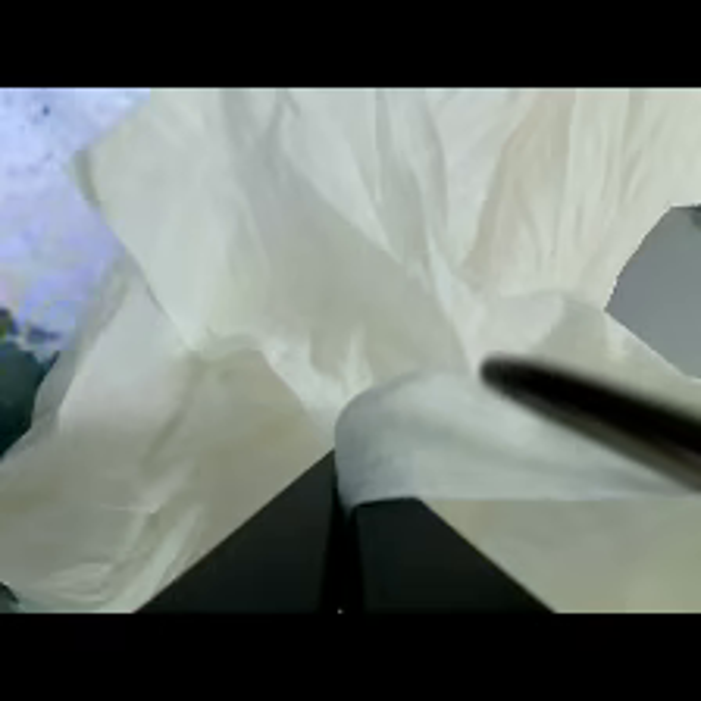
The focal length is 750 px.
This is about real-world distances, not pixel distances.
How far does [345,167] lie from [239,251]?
1.93 inches

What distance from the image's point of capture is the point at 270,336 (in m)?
0.258

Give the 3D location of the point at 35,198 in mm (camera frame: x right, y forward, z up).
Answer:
(-75, 194, 43)

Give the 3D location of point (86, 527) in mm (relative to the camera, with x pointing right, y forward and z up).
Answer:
(-71, 220, -48)

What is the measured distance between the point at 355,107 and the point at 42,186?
10.7 centimetres

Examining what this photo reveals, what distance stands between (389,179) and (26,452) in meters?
0.153

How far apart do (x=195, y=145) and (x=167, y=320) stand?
0.170ft

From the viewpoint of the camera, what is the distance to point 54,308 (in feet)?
0.673

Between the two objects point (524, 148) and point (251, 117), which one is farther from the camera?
point (524, 148)

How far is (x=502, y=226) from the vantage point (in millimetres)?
327

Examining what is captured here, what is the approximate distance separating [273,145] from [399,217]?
65 mm

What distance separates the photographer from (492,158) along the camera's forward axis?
315 mm

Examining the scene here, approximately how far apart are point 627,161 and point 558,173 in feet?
0.154

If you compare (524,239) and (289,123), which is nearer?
(289,123)

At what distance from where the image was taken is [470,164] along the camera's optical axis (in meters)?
0.306

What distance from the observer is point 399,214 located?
28.0 cm

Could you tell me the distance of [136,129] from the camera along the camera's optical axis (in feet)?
0.673

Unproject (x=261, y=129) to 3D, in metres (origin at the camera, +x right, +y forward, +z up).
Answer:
(-0.020, 0.228, 0.071)

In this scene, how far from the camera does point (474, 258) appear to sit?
325 millimetres

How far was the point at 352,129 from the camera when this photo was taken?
0.824ft

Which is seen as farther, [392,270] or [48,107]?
[392,270]
